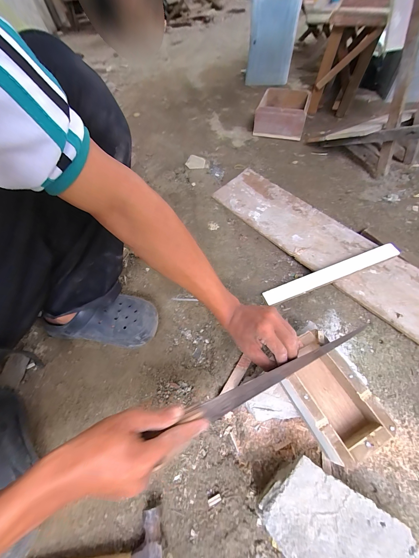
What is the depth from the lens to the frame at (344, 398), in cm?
33.8
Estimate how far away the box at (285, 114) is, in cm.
94.5
